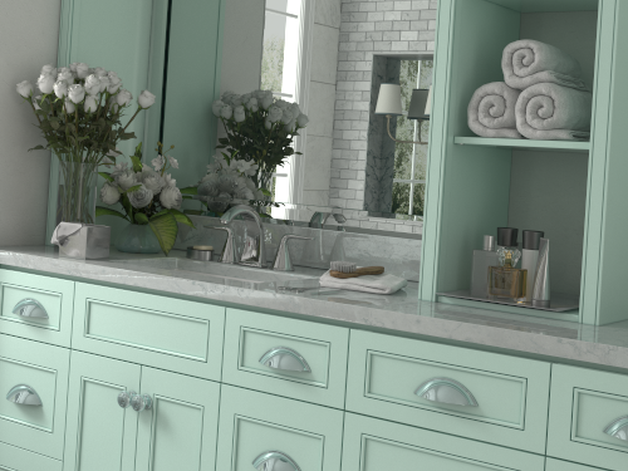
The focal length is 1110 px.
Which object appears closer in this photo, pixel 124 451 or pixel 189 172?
pixel 124 451

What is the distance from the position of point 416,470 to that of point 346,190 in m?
1.19

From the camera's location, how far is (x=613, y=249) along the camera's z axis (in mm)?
2873

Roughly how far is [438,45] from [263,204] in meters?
1.08

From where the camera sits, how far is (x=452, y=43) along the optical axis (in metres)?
3.03

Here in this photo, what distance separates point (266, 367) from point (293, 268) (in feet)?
2.17

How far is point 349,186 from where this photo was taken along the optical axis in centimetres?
372

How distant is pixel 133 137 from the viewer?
3765 mm

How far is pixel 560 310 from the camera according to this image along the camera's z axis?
113 inches

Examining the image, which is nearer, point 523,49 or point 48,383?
point 523,49

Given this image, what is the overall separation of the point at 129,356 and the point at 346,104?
3.64 feet

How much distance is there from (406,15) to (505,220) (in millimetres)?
742

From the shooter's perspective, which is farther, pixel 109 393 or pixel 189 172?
pixel 189 172

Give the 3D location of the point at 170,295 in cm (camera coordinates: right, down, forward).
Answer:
(-42, 18, 328)

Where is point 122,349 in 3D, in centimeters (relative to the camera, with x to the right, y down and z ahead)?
(-57, 34, 333)

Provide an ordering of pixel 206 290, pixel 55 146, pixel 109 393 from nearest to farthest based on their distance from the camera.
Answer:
pixel 206 290
pixel 109 393
pixel 55 146

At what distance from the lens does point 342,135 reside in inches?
147

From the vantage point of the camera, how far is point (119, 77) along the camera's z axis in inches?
160

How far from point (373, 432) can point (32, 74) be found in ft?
5.92

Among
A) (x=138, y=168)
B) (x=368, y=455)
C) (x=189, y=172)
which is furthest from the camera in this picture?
(x=189, y=172)

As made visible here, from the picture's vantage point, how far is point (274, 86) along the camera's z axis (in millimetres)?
3888

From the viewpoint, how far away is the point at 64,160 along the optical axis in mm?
3880

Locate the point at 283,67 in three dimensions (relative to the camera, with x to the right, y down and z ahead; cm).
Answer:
(-11, -59, 387)
